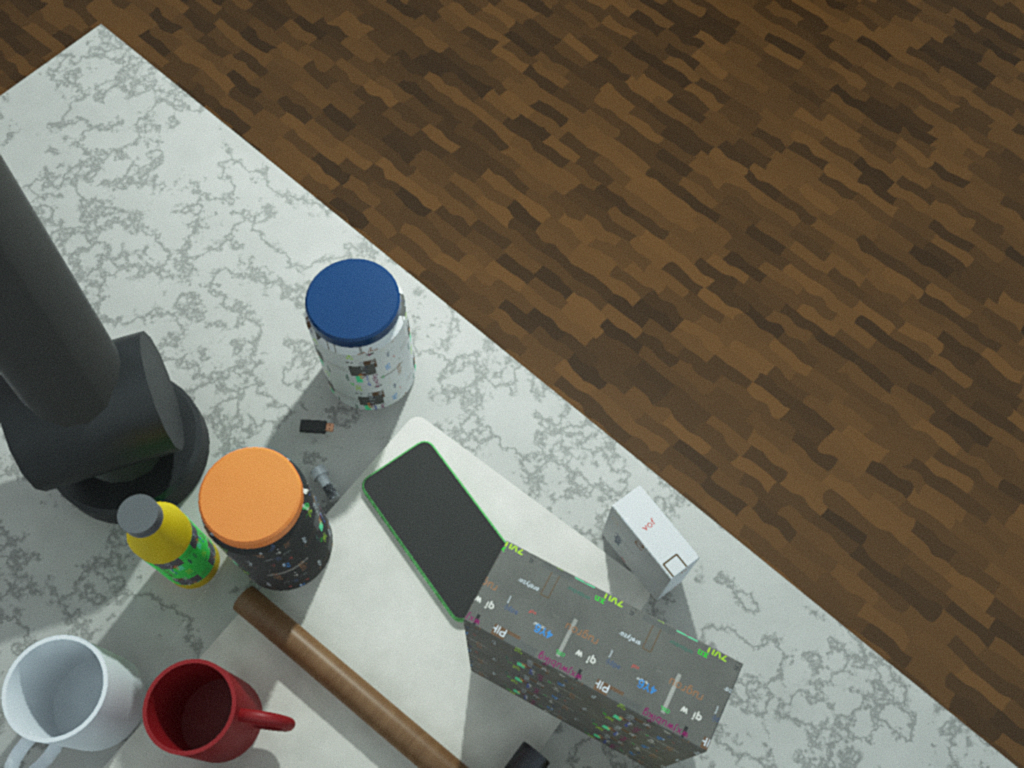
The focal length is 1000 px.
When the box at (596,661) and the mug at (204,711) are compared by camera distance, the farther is the mug.
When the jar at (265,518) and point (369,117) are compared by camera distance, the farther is point (369,117).
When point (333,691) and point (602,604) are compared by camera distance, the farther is point (333,691).
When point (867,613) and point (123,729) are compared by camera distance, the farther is point (867,613).
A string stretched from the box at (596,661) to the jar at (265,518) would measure 271 millimetres.
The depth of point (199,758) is 758 millimetres.
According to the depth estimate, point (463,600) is 859 millimetres from the camera.
